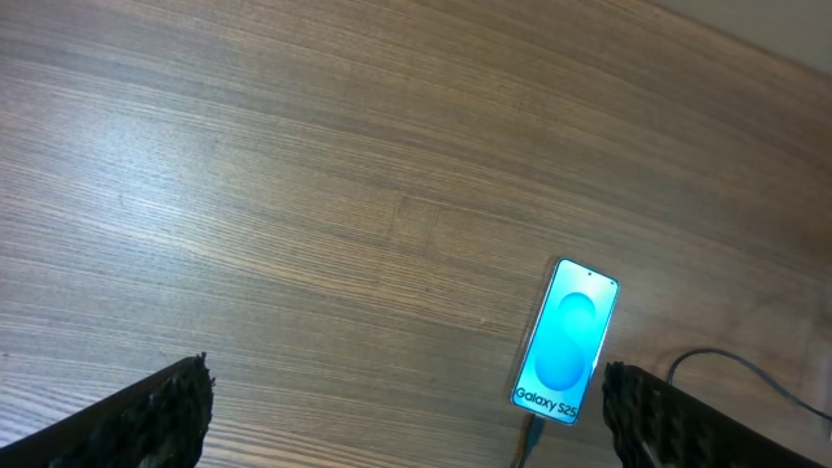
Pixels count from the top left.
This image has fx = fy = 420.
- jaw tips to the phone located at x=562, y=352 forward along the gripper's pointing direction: 23.9 cm
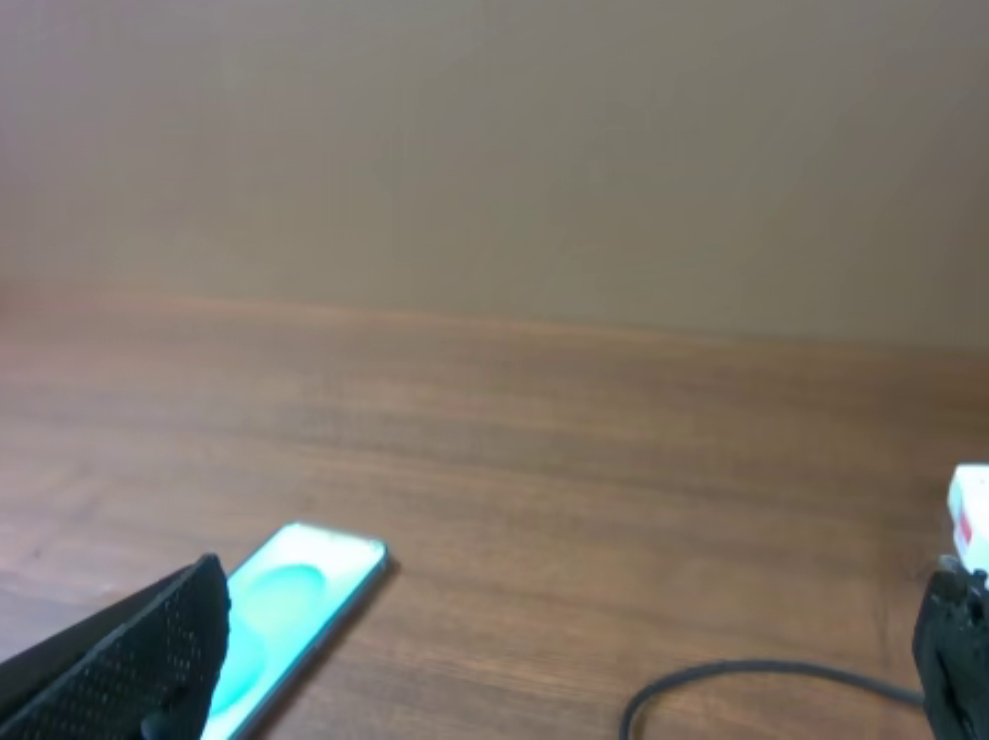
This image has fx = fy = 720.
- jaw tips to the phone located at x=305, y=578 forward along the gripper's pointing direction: 20.2 cm
